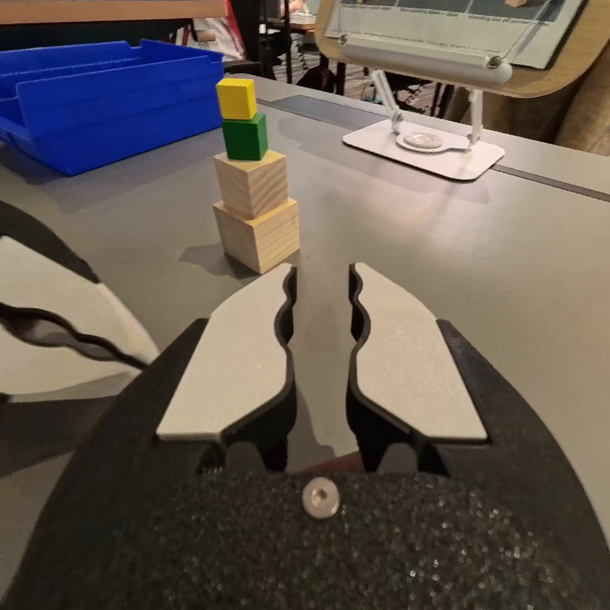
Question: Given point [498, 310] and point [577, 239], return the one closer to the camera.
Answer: point [498, 310]

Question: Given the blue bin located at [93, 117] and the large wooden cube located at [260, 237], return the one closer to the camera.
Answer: the large wooden cube

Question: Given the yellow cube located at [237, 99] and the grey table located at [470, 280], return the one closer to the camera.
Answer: the yellow cube

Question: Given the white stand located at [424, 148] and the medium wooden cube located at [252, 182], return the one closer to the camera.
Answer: the medium wooden cube

